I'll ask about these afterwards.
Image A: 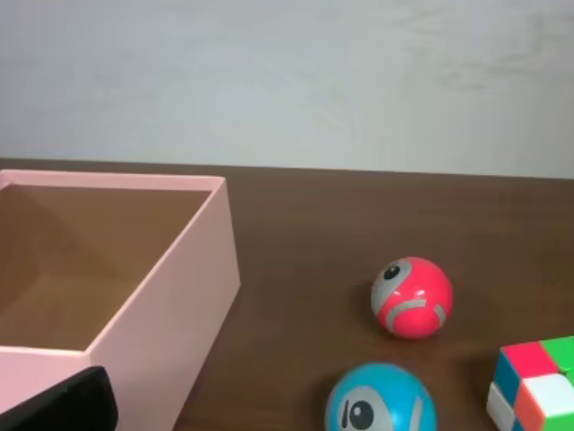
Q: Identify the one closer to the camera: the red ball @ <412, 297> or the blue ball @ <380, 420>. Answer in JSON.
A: {"answer": "blue ball"}
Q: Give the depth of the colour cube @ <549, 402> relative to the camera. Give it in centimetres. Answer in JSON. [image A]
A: {"answer_cm": 24.2}
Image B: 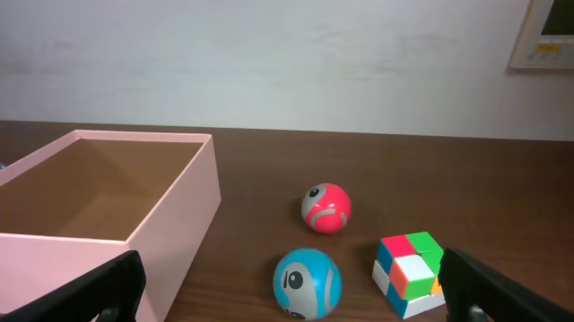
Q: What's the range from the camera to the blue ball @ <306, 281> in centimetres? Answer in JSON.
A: {"answer_cm": 23.2}
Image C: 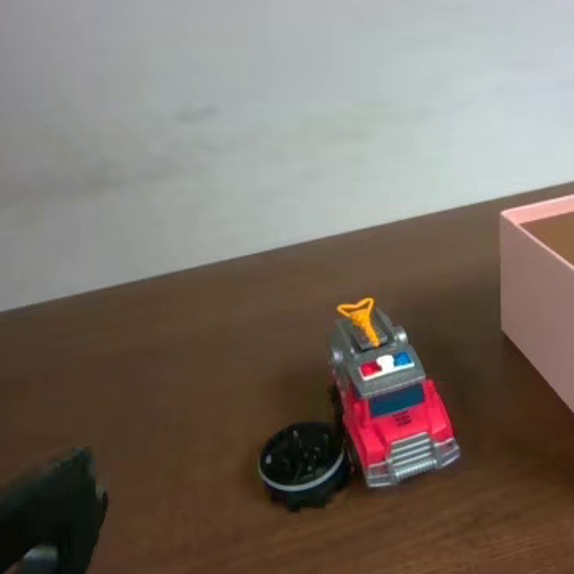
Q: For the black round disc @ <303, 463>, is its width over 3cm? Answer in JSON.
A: {"answer": true}
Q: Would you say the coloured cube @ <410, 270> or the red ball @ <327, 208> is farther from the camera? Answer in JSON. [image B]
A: {"answer": "red ball"}
